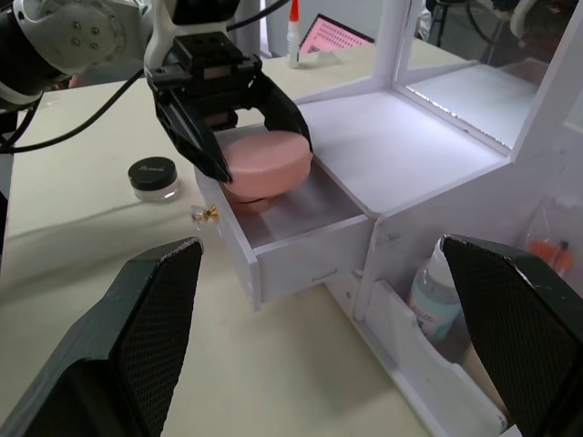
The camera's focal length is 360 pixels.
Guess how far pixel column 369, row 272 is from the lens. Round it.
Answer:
10 in.
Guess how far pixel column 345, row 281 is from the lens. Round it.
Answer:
11 in.
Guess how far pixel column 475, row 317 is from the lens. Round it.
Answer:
3 in.
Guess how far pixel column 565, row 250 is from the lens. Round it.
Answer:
11 in.
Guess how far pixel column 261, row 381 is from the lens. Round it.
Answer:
10 in.
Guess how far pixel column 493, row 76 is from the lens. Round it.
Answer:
14 in.
